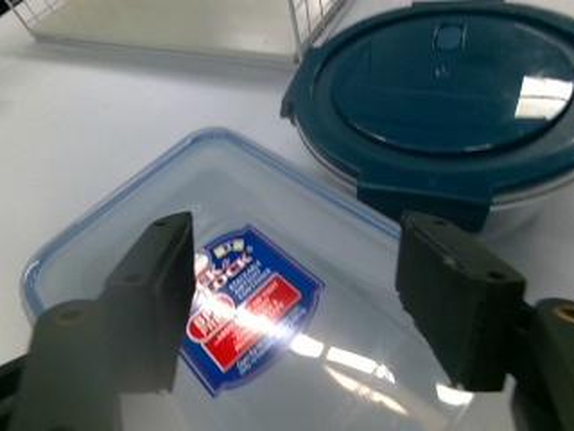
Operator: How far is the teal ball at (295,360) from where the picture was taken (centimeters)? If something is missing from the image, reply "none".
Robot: none
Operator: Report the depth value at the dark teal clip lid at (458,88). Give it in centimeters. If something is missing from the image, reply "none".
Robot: 18.4 centimetres.
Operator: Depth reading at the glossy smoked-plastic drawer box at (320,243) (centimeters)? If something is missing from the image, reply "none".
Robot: none
